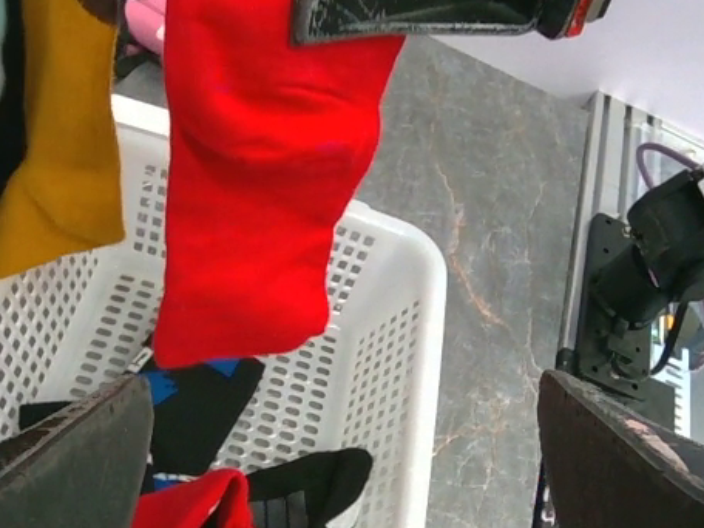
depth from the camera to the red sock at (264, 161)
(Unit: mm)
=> Roughly 206 mm.
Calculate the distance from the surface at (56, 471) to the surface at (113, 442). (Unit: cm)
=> Roughly 2.3 cm.
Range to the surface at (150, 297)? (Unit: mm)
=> Roughly 490 mm.
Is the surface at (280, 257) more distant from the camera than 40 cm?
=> No.
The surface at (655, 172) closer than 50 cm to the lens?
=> No.
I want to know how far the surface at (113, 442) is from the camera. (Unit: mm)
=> Roughly 120 mm.
